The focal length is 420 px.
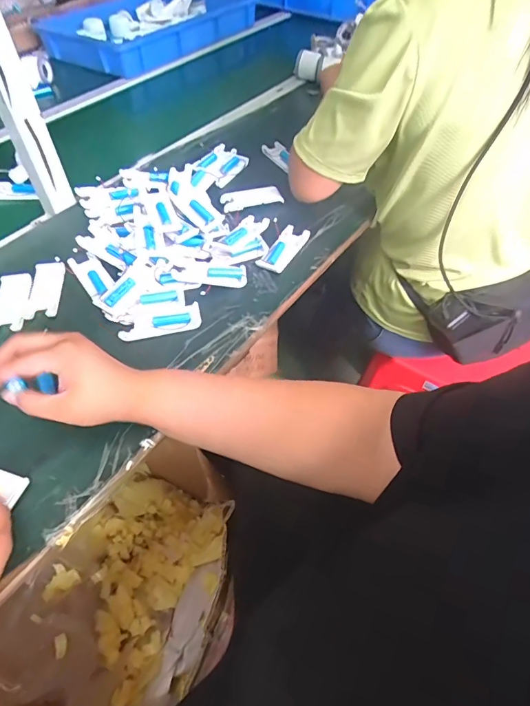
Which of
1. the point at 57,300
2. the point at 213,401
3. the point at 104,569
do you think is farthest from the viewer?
the point at 104,569

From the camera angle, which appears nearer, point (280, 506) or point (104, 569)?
point (280, 506)

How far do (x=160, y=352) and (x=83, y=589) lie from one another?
486 mm

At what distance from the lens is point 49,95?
105.3cm

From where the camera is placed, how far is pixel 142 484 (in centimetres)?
92.4

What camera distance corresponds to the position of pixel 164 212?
0.614 m

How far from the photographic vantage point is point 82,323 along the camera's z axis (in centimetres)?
55.5

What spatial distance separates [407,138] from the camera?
563 millimetres

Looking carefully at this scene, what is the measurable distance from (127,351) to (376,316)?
47.8 centimetres

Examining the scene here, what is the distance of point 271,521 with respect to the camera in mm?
601

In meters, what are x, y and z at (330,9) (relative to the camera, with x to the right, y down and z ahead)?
(0.202, -1.058, 1.307)

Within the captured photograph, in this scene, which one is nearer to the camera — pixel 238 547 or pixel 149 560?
pixel 238 547

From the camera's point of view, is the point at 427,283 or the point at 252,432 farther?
the point at 427,283

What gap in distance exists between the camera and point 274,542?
1.937ft

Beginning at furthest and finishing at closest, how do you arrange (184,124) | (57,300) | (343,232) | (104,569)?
(184,124), (104,569), (343,232), (57,300)

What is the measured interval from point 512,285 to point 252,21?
50.34 inches

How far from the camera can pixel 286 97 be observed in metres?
0.970

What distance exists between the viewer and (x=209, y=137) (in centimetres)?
84.4

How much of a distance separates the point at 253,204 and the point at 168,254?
19.7 centimetres

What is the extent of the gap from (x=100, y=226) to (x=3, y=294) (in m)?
0.179

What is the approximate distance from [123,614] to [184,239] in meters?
0.634

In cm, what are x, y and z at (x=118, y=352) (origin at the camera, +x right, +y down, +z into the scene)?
(-18.6, 0.0, 53.9)

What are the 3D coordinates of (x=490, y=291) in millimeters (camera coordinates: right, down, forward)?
(360, -98, 677)
